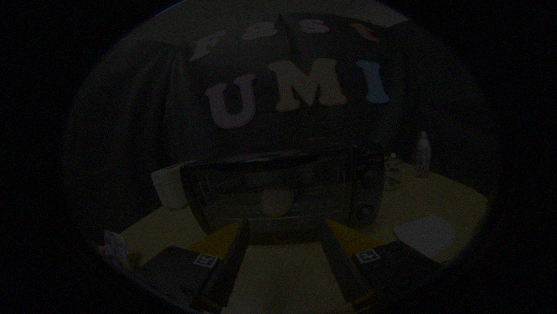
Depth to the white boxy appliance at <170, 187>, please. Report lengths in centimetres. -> 42.2 cm
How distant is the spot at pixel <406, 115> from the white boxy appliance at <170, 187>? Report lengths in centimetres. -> 121.7 cm
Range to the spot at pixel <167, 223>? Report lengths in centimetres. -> 33.3 cm
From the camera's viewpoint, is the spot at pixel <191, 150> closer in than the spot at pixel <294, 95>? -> No
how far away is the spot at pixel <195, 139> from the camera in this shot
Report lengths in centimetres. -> 77.8 cm
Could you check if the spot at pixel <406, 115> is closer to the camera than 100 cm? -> Yes
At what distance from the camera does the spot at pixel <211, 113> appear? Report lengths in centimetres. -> 74.0 cm
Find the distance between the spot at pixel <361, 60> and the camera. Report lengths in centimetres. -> 55.8 cm
